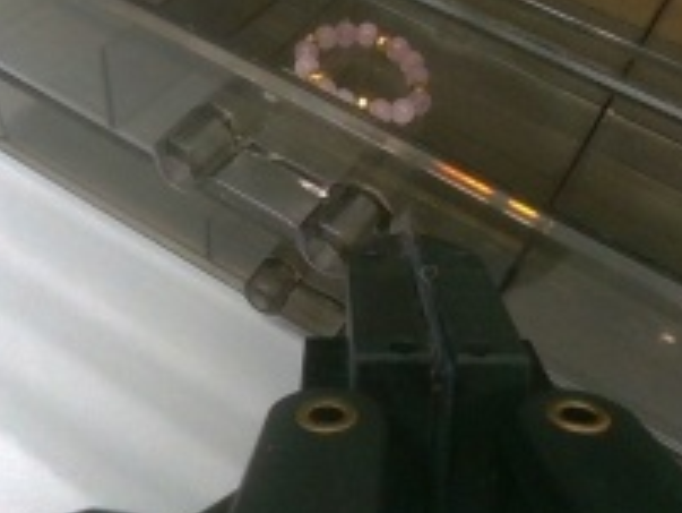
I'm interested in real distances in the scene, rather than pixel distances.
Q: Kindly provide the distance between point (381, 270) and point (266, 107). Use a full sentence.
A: As the crow flies, point (381, 270) to point (266, 107) is 29 mm.
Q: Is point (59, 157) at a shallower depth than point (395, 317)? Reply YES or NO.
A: NO.
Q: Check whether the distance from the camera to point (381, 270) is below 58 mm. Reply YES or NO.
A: NO.
